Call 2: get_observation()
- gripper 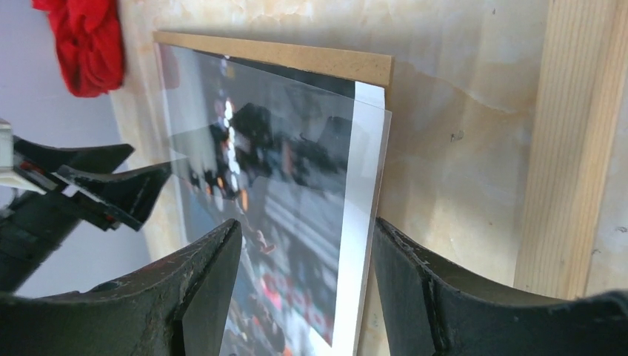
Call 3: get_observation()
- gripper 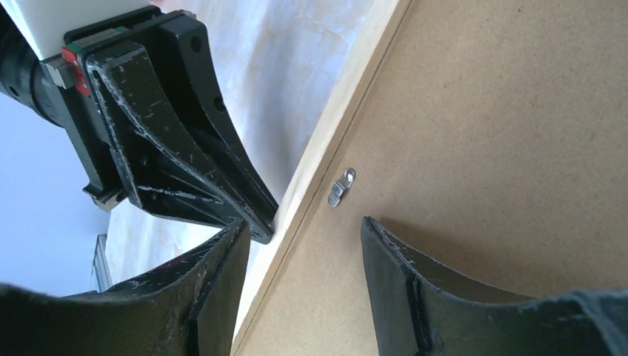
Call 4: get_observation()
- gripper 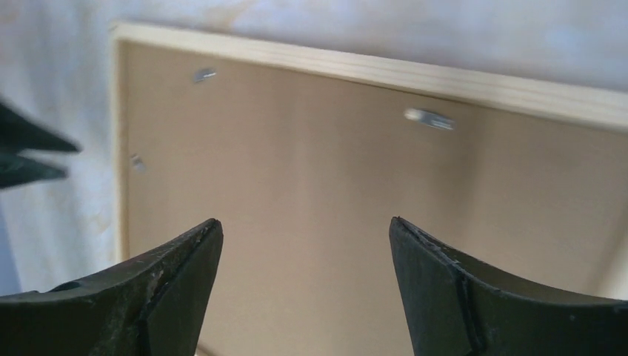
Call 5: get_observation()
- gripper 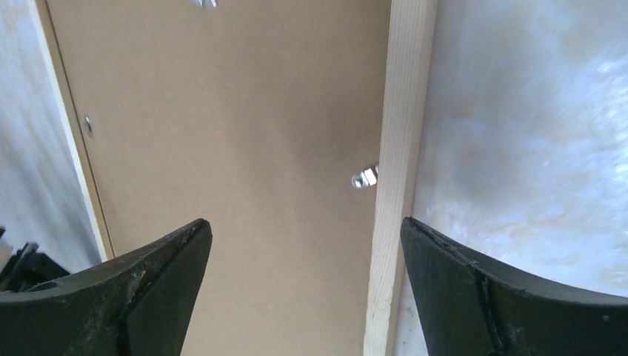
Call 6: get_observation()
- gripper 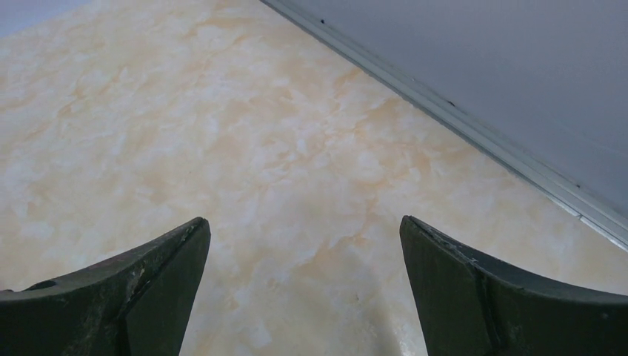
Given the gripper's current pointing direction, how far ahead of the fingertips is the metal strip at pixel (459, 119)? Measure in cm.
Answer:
13.2 cm.
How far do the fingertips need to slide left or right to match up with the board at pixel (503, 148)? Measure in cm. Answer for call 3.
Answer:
Right by 7.3 cm.
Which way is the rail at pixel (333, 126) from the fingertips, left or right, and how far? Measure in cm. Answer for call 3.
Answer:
Right by 1.4 cm.
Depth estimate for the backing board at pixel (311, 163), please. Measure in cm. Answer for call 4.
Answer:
24.9 cm.
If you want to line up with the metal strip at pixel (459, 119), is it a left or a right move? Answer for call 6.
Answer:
Right.
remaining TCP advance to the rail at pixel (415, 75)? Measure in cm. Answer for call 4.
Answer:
9.6 cm.
